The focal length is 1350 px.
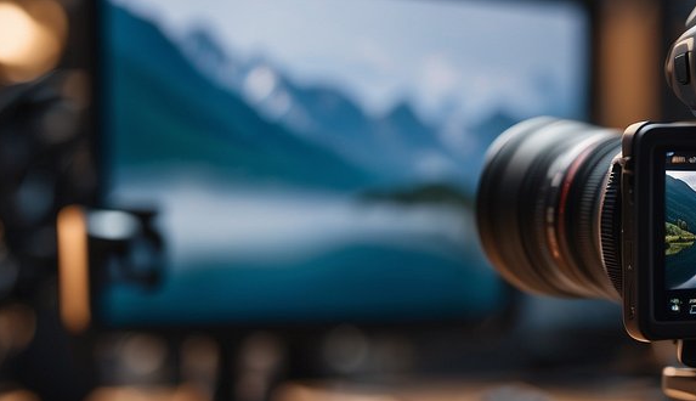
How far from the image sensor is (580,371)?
6.49ft

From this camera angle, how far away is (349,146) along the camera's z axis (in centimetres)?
153

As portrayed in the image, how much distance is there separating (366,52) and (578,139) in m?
0.76

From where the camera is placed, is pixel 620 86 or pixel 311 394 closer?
pixel 311 394

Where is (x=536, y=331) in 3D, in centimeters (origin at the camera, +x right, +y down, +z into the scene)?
(28, 20, 202)

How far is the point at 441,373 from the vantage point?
7.45ft

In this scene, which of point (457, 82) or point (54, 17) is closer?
point (457, 82)

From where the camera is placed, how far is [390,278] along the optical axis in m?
1.58

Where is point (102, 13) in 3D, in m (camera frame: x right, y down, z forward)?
(-0.25, -0.19, 1.40)

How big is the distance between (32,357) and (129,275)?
35 centimetres

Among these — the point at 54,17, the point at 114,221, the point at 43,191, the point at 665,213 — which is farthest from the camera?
the point at 54,17

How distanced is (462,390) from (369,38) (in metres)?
0.66

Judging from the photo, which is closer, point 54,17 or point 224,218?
point 224,218

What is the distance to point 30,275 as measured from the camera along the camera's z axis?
161 centimetres

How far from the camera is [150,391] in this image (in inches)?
74.3

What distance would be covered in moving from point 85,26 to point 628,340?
931mm

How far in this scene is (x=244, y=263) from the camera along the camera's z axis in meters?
1.48

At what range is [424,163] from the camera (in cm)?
158

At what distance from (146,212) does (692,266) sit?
815mm

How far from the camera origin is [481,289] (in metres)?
1.66

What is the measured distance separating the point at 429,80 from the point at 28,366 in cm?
60

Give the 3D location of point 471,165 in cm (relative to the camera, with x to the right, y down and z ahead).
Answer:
(15, -4, 162)

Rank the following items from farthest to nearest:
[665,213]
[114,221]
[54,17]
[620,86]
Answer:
[54,17]
[620,86]
[114,221]
[665,213]
